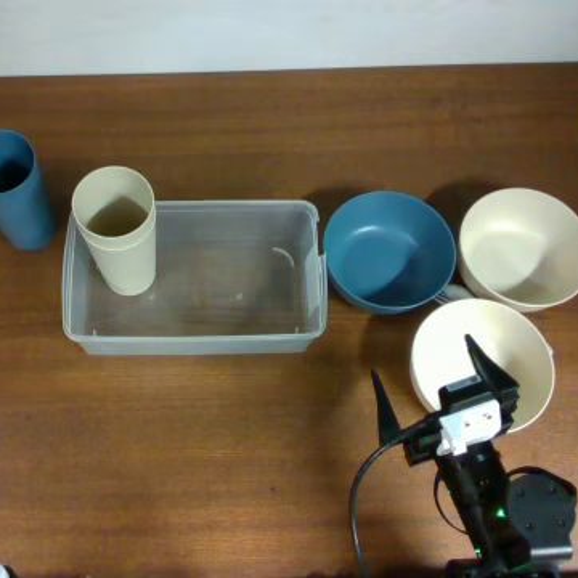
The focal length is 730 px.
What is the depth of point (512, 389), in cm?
70.9
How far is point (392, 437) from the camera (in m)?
0.707
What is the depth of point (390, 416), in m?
0.720
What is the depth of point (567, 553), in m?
0.584
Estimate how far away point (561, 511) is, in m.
0.597
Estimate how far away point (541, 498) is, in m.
0.602
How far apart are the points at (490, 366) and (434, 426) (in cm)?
8.5
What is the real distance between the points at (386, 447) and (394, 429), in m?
0.030
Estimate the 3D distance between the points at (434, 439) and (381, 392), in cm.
7.1
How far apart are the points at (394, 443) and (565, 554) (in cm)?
18.5
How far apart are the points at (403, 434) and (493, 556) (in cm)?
13.2
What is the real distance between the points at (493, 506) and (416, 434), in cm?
9.9
